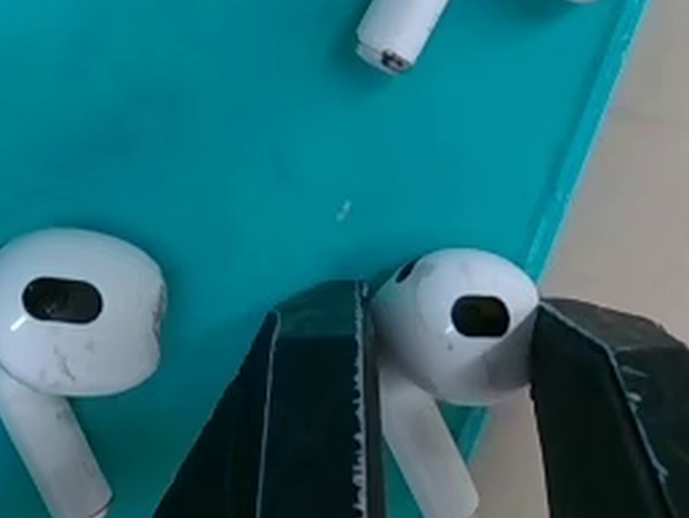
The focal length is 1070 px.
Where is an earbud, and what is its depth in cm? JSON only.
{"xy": [65, 303], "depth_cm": 9.3}
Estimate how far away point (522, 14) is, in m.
0.099
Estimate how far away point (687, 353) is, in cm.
8.4
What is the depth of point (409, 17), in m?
0.091
